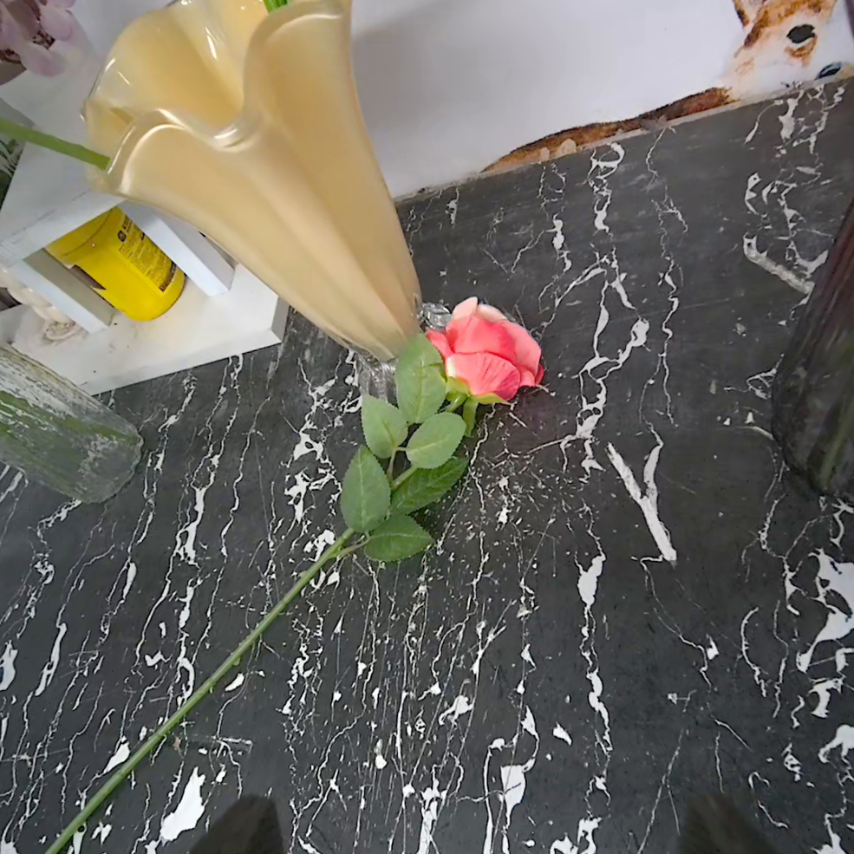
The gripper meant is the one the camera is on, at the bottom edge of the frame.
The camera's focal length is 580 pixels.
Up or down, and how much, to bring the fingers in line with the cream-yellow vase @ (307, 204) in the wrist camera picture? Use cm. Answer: 7.8 centimeters up
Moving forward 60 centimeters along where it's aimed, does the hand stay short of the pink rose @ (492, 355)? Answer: Nope
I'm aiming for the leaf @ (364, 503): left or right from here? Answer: Left
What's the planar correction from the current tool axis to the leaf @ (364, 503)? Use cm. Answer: 8.6 centimeters left, 9.3 centimeters down
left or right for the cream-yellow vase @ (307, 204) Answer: Left
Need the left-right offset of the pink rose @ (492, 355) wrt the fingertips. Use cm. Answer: 0.1 centimeters left
